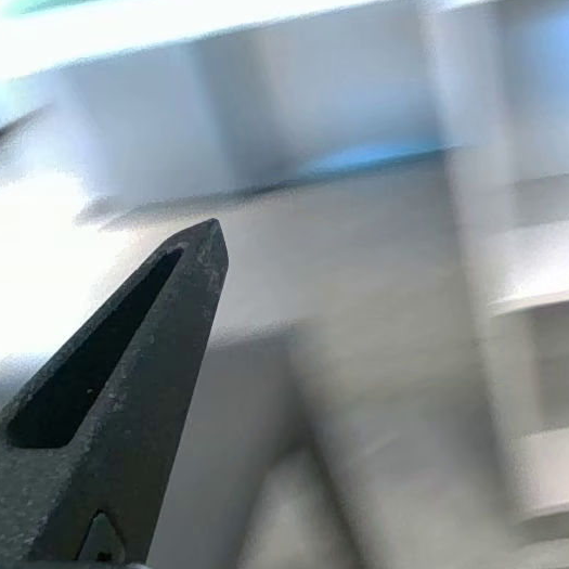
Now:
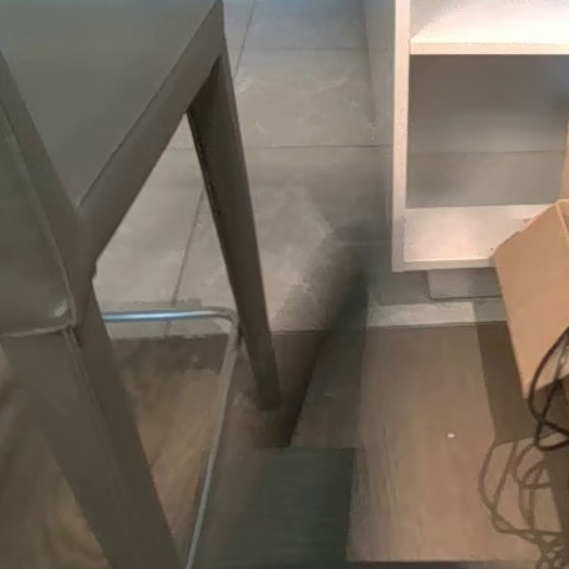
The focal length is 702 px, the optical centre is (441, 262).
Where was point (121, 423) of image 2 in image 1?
out of view
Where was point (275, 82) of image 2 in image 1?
[389, 277]
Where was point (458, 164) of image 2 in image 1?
out of view
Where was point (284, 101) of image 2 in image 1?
[399, 297]
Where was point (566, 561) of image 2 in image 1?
out of view
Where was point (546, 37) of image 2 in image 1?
out of view
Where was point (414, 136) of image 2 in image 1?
[531, 340]
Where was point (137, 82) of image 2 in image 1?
[207, 493]
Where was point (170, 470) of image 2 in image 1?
out of view
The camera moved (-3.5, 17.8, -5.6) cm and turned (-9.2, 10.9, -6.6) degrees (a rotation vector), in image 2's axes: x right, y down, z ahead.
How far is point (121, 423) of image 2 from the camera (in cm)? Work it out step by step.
Match in image 1: out of view, so can't triangulate
Depth ≈ 41.5 cm
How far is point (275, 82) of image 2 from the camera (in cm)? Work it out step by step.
Match in image 1: (389, 277)
Lens distortion: small
With the camera's turn undone = (389, 277) rotated by (9.2, -10.9, 6.6) degrees = (255, 148)
Parallax in y = 148 − 82 = 66 px
Pixels from centre = 148 − 262 = -114 px
Depth = (focal length × move down − pixels from centre × move ahead) ÷ parallax = (702 × 17.8 − (-114) × (-5.6)) ÷ 66 = (12495.6 − 638.4) ÷ 66 = 11857.2 ÷ 66 = 179.7 cm
